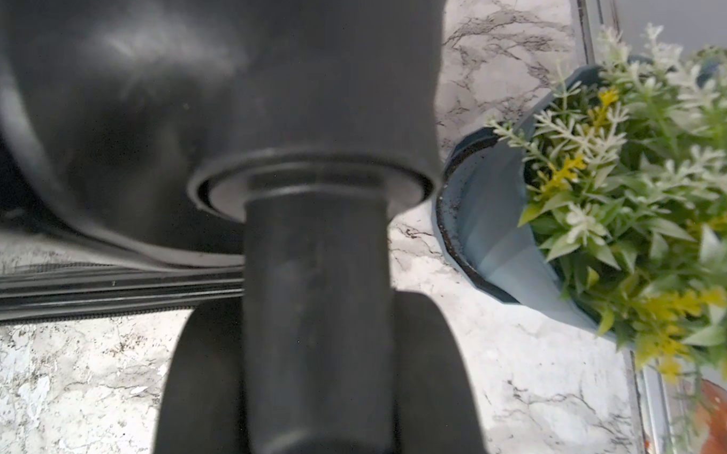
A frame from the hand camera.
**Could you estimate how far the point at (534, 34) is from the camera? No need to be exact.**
0.34 metres

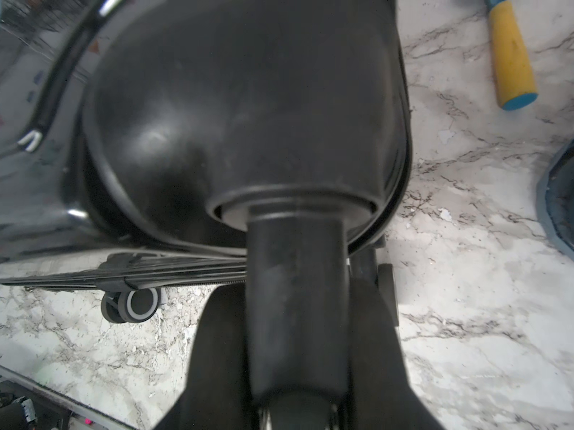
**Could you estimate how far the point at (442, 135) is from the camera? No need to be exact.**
0.26 metres

